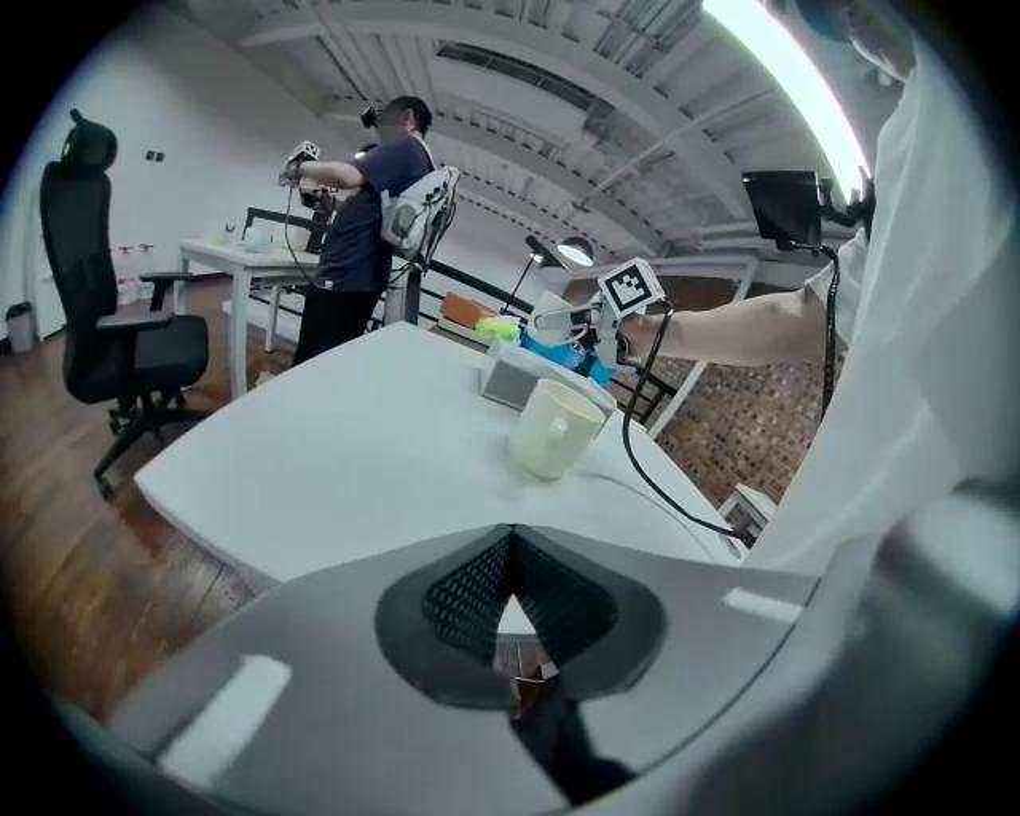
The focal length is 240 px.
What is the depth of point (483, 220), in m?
4.54
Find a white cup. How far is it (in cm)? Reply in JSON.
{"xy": [558, 423], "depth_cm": 22.8}
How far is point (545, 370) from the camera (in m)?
0.43
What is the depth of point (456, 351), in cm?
54.6
